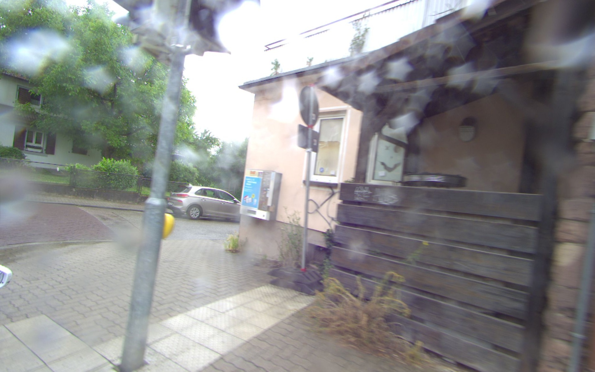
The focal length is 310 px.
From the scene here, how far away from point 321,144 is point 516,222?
391 centimetres

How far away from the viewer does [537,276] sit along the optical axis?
2.35 meters

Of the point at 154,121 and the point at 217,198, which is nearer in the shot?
the point at 217,198

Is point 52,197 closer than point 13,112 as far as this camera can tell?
Yes

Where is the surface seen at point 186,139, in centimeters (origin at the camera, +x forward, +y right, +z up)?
(2455, -905, 426)

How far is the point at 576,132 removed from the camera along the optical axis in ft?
7.69

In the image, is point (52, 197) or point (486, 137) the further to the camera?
point (52, 197)

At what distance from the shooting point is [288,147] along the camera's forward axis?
6701 millimetres

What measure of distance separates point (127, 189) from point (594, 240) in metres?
16.4

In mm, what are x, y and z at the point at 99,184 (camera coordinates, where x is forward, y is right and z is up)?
(14089, -9163, 416)

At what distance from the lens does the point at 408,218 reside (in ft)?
10.0

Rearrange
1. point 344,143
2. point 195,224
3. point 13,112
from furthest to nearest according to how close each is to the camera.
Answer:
1. point 13,112
2. point 195,224
3. point 344,143

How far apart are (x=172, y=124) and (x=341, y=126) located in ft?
59.8

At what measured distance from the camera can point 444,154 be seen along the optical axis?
4.52m

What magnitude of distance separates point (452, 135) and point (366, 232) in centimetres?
223

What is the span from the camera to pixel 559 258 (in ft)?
7.45

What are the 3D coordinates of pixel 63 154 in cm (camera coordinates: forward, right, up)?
(2202, -1694, 278)

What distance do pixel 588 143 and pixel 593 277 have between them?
0.92 m

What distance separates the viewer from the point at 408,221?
3047 millimetres

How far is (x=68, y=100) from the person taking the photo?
57.3 feet

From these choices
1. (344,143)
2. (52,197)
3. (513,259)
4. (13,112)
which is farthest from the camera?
(13,112)

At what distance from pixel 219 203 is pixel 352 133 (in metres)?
9.53

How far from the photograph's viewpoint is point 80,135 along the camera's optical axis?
20.4 meters
